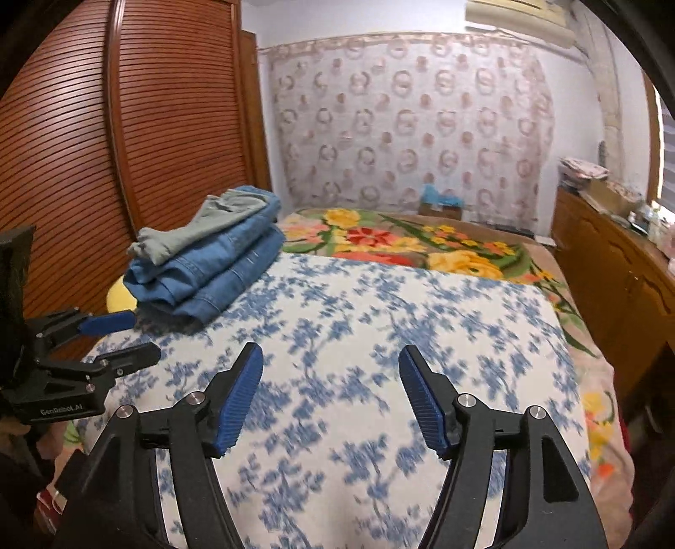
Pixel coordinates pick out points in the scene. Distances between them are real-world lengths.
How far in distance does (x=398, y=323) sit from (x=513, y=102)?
2027mm

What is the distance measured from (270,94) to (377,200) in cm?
137.1

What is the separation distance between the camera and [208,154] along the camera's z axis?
38.04 inches

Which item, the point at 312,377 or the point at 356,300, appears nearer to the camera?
the point at 312,377

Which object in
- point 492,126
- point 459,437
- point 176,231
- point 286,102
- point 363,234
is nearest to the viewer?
point 459,437

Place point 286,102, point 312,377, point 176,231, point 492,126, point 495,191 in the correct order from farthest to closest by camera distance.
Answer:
point 286,102, point 495,191, point 492,126, point 176,231, point 312,377

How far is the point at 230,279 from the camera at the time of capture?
37.2 centimetres

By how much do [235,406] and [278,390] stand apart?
0.593 feet

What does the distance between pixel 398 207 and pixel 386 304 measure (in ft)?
6.13

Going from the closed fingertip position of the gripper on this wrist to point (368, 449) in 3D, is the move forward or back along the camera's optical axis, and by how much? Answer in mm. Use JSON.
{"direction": "forward", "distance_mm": 58}

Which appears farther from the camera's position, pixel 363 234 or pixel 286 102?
pixel 286 102

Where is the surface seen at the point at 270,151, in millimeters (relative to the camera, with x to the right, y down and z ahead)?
(-543, -1171, 2121)

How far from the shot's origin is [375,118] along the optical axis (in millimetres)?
1707

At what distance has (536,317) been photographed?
0.939ft

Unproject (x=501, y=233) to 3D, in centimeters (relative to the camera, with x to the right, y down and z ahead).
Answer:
(93.9, -25.3, 118.3)

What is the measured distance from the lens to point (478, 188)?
5.492ft

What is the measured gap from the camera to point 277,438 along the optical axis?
20.1cm

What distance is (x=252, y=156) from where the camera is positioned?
124.1cm

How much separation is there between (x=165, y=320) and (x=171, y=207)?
704 mm

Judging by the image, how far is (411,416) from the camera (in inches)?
8.26

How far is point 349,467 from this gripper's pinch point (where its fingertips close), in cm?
12.9

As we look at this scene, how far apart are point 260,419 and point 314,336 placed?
0.404 ft

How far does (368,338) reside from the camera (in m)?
0.30

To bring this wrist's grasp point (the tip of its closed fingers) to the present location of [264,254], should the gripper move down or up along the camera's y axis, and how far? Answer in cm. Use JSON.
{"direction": "up", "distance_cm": 8.2}

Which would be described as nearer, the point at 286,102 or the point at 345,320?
the point at 345,320

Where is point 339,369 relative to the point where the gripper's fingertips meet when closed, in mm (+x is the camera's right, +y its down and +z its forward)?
(9, 59, 137)

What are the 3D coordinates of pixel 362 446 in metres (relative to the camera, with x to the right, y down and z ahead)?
(0.028, 0.144, 0.191)
